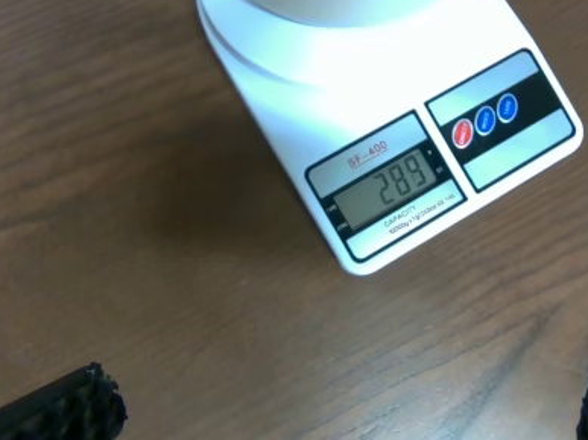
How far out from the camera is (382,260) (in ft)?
0.806

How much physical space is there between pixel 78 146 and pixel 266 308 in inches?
5.36

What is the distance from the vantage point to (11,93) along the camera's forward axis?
0.963ft

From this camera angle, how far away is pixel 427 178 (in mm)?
249

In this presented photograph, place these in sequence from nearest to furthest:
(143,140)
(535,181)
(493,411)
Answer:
(493,411)
(535,181)
(143,140)

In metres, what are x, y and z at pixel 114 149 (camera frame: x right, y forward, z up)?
(-0.096, 0.282, 0.038)

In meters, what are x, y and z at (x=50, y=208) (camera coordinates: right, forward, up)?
(-0.127, 0.278, 0.006)

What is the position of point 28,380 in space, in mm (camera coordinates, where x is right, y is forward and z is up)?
(-131, 262, -80)

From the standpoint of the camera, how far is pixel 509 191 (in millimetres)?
261

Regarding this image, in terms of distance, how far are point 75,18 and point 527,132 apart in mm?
263

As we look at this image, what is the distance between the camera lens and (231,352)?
256 mm

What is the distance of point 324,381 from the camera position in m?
0.250

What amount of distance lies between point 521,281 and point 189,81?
0.214 meters

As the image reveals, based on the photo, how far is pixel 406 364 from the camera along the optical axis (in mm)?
248

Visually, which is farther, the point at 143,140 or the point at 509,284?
the point at 143,140

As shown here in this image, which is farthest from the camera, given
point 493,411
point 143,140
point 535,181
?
point 143,140

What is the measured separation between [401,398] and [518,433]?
0.062 m

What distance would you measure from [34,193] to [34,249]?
30mm

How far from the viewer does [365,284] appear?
0.257 m

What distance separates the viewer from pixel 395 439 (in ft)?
0.791

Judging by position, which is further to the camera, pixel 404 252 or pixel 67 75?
pixel 67 75

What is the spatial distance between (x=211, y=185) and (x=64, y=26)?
12.9 cm

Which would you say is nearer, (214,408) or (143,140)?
(214,408)
